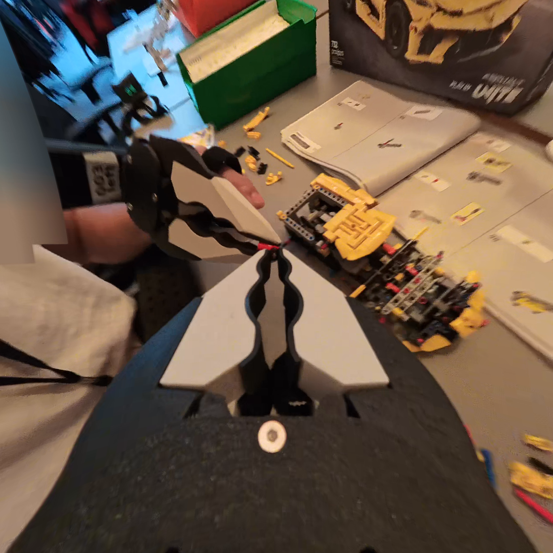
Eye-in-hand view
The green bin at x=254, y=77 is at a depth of 0.485 m.
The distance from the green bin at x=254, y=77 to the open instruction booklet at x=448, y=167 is 0.422 m.
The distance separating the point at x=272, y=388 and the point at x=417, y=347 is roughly 0.162 m.
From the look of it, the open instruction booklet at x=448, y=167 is 0.319 m from the camera.
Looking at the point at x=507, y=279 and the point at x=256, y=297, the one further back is the point at x=507, y=279.
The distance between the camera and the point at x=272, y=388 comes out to 0.266 m.
